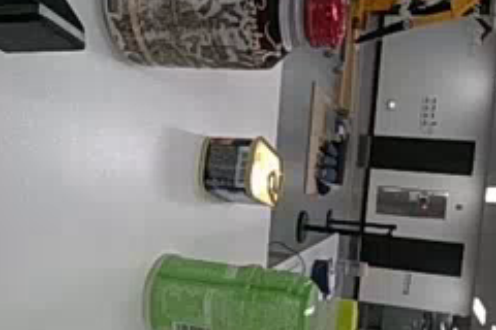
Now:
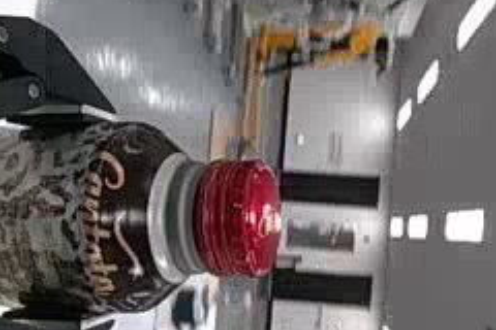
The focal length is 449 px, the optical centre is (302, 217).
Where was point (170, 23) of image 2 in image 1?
hidden
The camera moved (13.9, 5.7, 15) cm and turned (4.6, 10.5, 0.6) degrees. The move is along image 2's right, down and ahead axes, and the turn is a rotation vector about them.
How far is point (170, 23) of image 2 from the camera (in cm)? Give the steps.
Match in image 1: hidden, so can't triangulate
Depth by eye ≈ 299.3 cm
